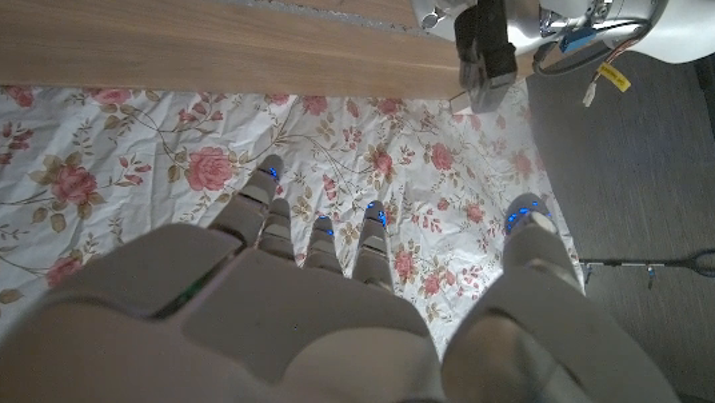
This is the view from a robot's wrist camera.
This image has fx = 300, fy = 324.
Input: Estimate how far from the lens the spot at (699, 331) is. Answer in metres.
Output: 1.437 m
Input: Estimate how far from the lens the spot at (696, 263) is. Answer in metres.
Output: 1.402 m
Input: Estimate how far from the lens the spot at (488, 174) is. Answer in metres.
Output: 0.954 m
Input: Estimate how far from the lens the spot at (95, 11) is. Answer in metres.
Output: 0.350 m
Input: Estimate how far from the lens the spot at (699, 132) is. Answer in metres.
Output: 1.370 m
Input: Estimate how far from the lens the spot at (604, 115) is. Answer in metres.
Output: 1.597 m
